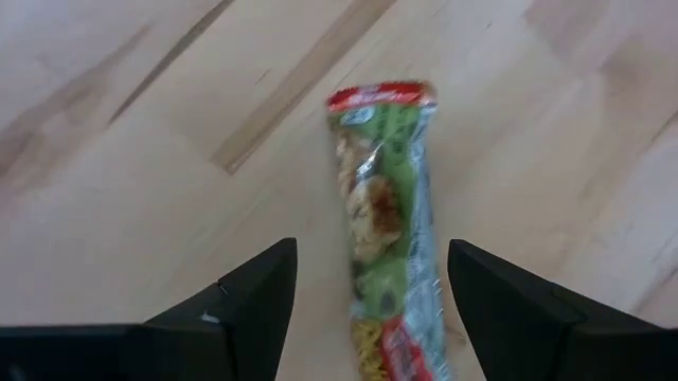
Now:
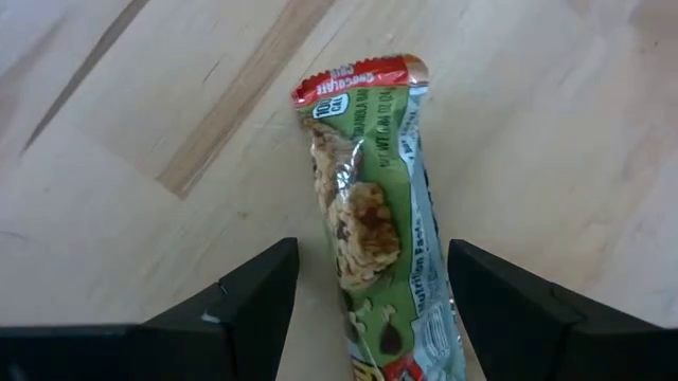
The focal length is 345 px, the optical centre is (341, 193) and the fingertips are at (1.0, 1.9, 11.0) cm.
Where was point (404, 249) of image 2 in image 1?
[405, 231]
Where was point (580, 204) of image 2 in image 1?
[549, 213]
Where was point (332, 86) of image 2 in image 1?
[360, 99]
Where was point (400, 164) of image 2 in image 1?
[410, 164]
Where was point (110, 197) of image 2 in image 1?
[173, 169]
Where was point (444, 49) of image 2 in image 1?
[452, 76]
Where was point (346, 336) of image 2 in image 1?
[353, 294]
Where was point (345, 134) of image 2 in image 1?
[368, 138]
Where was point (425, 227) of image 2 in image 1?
[422, 216]
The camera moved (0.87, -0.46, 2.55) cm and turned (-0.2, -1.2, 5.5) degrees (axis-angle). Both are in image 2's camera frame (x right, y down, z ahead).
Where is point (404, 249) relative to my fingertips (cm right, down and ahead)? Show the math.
Same point in image 1: (405, 231)
Lens distortion: small
Without the rotation = (405, 231) rotated by (0.2, 1.2, -5.5) degrees = (416, 223)
Disparity in y = 223 − 249 = -26 px
Pixels from centre = 223 − 193 = 30 px
Depth = (focal length × move down − pixels from centre × move ahead) / disparity = (345 × (-0.46) − 30 × 2.55) / (-26) = (-158.7 − 76.5) / (-26) = -235.2 / (-26) = 9.0 cm
Right of the camera = (x − centre x) × depth / focal length = (404 − 341) × 9.0 / 345 = 1.6 cm
Down from the camera = (y − centre y) × depth / focal length = (249 − 193) × 9.0 / 345 = 1.5 cm
Offset = (right, down, depth) − fingertips = (1.6, 1.5, 9.0) − (1.0, 1.9, 11.0) = (0.6, -0.4, -2.0) cm
Is that point where the fingertips would close? maybe
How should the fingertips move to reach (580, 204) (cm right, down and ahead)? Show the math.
Same point in image 1: (549, 213)
Lens distortion: small
Without the rotation = (549, 213) rotated by (0.2, 1.2, -5.5) degrees = (560, 191)
Disparity in x = 560 − 580 = -20 px
Pixels from centre = 560 − 341 = 219 px
Depth = (focal length × move right − pixels from centre × move ahead) / disparity = (345 × 0.87 − 219 × 2.55) / (-20) = (300.15 − 558.45) / (-20) = -258.3 / (-20) = 12.9 cm
Right of the camera = (x − centre x) × depth / focal length = (580 − 341) × 12.9 / 345 = 8.9 cm
Down from the camera = (y − centre y) × depth / focal length = (204 − 193) × 12.9 / 345 = 0.4 cm
Offset = (right, down, depth) − fingertips = (8.9, 0.4, 12.9) − (1.0, 1.9, 11.0) = (7.9, -1.5, 1.9) cm
Is that point where the fingertips would close? no
